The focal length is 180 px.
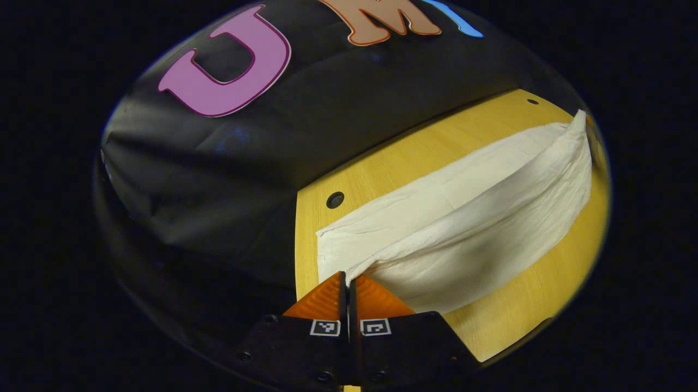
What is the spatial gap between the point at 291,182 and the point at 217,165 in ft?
0.80

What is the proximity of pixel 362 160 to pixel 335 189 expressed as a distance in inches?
5.04

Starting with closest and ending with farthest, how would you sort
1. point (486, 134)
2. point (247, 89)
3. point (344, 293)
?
point (344, 293)
point (247, 89)
point (486, 134)

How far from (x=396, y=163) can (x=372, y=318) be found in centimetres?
42.7

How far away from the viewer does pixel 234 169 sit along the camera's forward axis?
1.373 ft

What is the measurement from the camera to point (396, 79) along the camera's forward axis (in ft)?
1.04

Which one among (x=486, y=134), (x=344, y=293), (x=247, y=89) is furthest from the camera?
(x=486, y=134)

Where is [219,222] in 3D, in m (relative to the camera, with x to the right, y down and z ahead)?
(-0.412, 0.083, 0.441)

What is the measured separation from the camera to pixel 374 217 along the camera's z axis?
346mm

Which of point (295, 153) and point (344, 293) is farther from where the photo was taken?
point (295, 153)

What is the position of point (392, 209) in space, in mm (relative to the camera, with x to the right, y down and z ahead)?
(86, 22, 336)

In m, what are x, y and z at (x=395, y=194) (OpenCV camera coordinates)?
(0.096, -0.012, 0.354)

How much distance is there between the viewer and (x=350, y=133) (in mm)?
437

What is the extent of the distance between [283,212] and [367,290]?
52.1 cm

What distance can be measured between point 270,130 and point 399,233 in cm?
39.5

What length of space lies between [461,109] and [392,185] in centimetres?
41.0

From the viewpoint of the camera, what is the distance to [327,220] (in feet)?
1.42

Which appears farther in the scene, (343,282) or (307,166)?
(307,166)

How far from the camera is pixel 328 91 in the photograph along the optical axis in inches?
12.71

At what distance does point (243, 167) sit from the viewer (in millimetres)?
428

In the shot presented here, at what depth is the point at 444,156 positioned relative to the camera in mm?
373

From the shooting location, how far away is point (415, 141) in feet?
1.48

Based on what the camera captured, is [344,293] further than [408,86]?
No
